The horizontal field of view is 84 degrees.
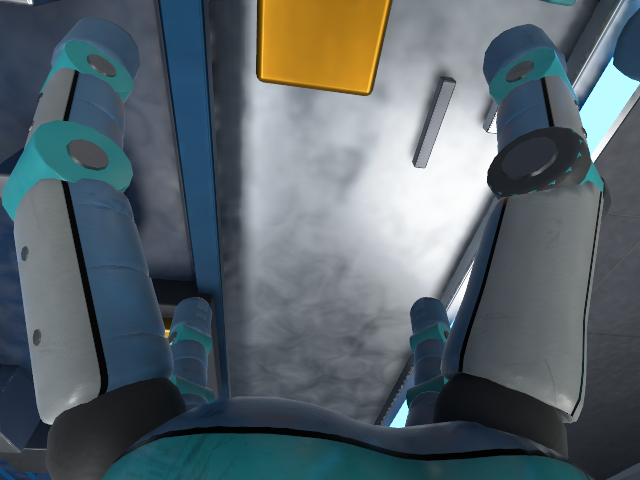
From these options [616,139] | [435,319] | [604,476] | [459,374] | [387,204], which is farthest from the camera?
[604,476]

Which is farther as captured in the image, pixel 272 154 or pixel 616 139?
pixel 616 139

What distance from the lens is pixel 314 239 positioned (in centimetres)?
44.8

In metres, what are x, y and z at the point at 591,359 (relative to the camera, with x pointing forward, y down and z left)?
(2.247, 0.757, -1.721)

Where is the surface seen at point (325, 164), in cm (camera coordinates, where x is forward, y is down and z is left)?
(38.0, -8.1, -0.6)

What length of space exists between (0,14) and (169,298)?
0.917 ft

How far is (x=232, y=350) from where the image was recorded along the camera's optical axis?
60.6 cm

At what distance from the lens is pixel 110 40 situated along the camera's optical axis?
8.0 cm

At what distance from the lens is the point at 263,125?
1.156ft

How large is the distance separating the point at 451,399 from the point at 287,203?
0.375 m

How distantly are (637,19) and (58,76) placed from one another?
10.6 cm

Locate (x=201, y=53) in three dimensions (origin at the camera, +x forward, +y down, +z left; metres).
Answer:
(0.253, -0.133, 0.085)

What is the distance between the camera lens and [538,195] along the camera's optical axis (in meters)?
0.055

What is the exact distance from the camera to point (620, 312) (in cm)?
194.5

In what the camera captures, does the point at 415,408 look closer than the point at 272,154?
Yes

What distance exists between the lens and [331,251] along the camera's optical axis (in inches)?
18.15

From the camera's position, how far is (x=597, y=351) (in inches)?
86.20

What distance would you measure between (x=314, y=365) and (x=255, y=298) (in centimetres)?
20.2

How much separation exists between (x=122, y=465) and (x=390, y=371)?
674 mm

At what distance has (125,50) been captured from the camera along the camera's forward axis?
8.3 cm

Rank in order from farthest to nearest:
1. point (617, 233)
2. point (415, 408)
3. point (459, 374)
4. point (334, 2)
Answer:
point (617, 233) → point (334, 2) → point (415, 408) → point (459, 374)

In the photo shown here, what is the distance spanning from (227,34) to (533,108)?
0.303 m

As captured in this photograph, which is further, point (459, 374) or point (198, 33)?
point (198, 33)
